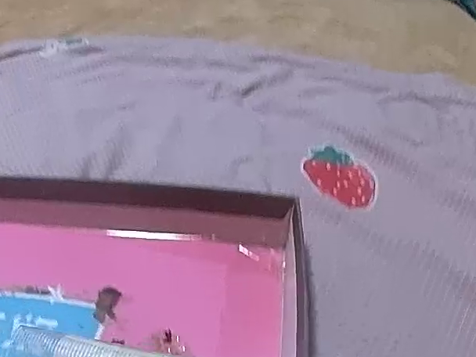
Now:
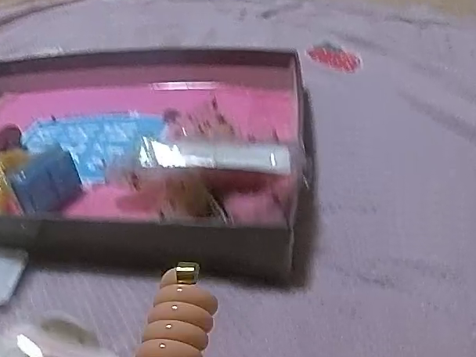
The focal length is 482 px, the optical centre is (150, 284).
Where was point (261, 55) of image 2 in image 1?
[242, 199]
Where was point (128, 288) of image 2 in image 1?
out of view
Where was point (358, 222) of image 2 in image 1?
out of view
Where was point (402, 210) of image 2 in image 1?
out of view
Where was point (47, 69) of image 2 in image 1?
out of view
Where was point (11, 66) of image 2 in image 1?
out of view
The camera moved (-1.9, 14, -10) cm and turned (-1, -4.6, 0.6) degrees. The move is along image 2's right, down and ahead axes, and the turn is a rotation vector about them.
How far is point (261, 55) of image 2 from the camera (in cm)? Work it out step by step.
In image 1: (242, 199)
Lens distortion: too large to triangulate
Depth by eye: about 36.8 cm
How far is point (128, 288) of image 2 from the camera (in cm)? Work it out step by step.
In image 1: out of view, so can't triangulate
Depth by eye: about 25.5 cm
